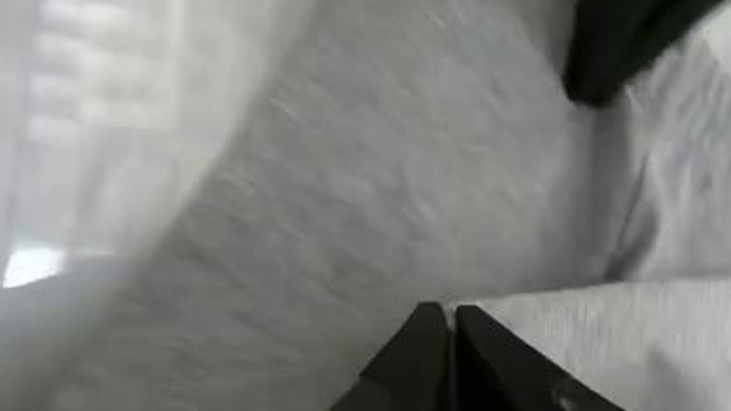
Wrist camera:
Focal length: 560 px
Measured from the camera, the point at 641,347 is 168 mm away.
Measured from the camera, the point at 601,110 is 183 mm away.
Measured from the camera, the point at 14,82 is 122 mm away.
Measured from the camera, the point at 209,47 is 138 mm away.
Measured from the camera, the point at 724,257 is 191 mm away.
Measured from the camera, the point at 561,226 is 169 mm away.
